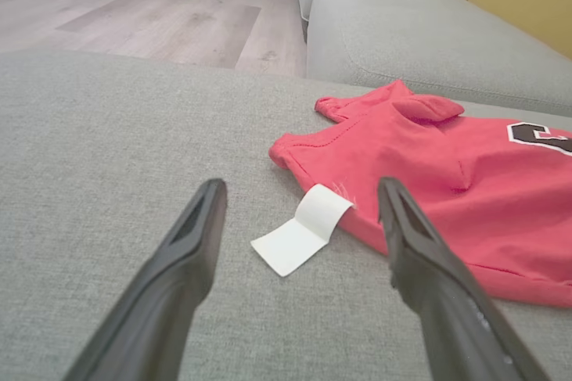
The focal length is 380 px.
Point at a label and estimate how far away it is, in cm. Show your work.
Location: (300, 229)
Edge pixels: (266, 263), (340, 196)
Apparent size = √((340 - 266)² + (263 - 196)²) = 100 px
True size ≈ 5.4 cm
Distance from the camera = focal length · true size / apparent size = 380 · 5.4 / 100 = 20.5 cm
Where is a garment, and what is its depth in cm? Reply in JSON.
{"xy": [503, 205], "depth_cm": 21.3}
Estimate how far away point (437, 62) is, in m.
0.632
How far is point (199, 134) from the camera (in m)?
0.277
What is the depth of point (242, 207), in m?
0.219
